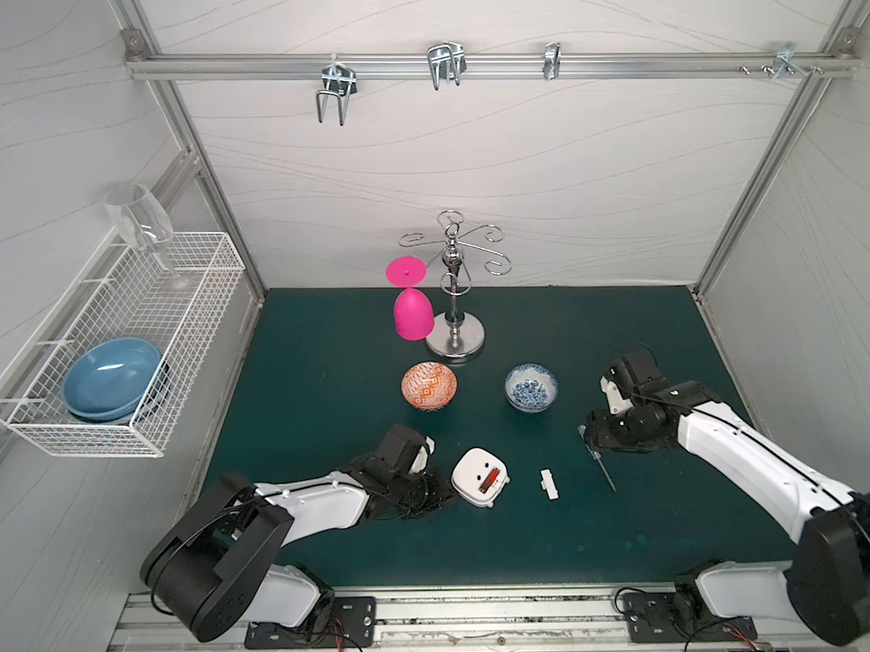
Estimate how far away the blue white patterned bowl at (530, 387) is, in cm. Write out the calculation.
Opposite edges: (530, 362), (530, 412)
True size ≈ 10.7 cm
Size in pixels = 412 - 362 = 50 px
Focal length ≈ 470 px
Distance from the camera = focal length · true size / size in pixels = 470 · 10.7 / 50 = 100.6 cm
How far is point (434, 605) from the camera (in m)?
0.772
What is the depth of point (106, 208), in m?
0.652
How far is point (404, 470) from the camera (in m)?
0.736
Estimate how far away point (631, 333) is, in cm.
115.5
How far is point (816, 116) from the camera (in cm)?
88.7
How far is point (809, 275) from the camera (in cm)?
89.6
